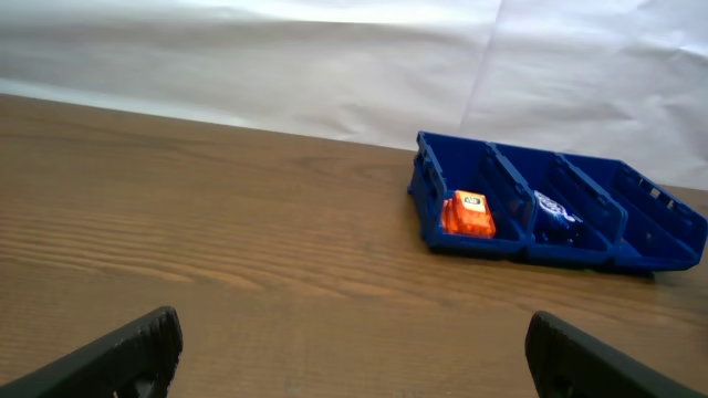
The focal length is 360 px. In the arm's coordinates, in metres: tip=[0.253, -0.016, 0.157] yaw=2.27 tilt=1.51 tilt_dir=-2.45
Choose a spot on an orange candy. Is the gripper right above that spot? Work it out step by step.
Orange candy: pixel (466, 217)
Going straight down, the gripper lands: below the image
Offset right in the image ≈ 0.132 m
Offset up in the image ≈ 0.265 m
Image right, in the arm's axes = (cos(yaw), sin(yaw)) = (cos(2.27), sin(2.27)) = (-0.644, 0.765)
Image up, in the arm's axes = (-sin(yaw), cos(yaw)) = (-0.765, -0.644)
Move = offset right * image right + offset up * image up = 0.132 * (-0.644, 0.765) + 0.265 * (-0.765, -0.644) = (-0.288, -0.070) m
Target = tip + move = (0.253, -0.016) + (-0.288, -0.070) = (-0.035, -0.086) m
Distance to move = sqrt((-0.288)^2 + (-0.070)^2) = 0.296 m
Lined up (within 0.02 m)? 0.296 >= 0.02, so no
